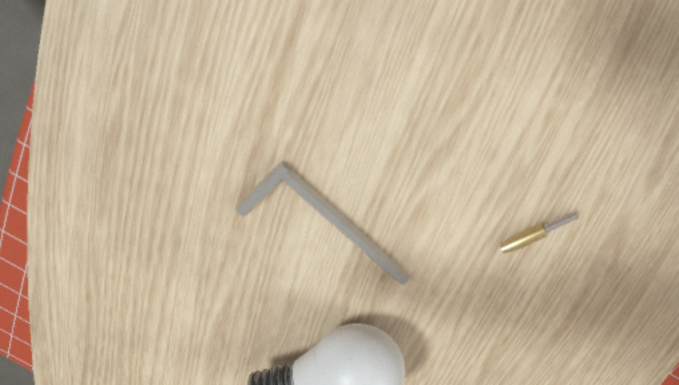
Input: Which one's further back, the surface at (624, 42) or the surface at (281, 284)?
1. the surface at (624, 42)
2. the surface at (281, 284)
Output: 2
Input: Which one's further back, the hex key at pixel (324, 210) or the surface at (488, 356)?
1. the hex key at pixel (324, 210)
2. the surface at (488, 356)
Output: 2
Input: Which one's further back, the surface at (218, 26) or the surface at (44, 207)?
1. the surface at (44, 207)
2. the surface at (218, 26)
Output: 1
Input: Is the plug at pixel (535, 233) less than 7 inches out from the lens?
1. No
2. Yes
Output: 1
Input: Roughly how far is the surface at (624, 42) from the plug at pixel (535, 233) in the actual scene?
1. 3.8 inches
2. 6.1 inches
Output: 1
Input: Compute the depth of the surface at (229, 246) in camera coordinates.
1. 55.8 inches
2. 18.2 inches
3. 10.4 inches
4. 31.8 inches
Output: 3
